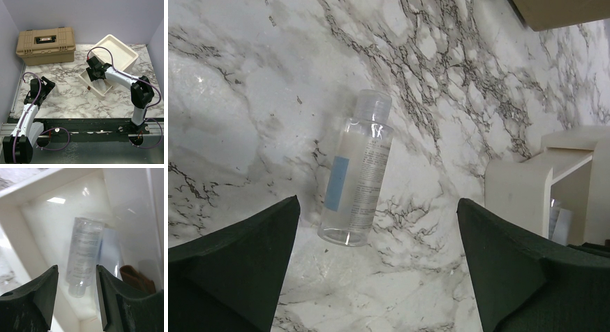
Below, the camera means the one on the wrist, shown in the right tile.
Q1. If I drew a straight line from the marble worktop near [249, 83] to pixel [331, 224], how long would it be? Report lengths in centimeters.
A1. Approximately 11.3 centimeters

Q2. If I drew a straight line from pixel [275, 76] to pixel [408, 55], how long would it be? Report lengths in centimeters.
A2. Approximately 12.3 centimeters

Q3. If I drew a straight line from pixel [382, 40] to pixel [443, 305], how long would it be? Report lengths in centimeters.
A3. Approximately 31.1 centimeters

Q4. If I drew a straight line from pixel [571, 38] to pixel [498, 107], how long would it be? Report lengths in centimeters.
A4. Approximately 22.4 centimeters

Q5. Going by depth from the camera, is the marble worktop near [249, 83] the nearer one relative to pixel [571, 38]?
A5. Yes

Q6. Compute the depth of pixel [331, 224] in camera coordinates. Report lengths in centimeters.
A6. Approximately 20.0 centimeters

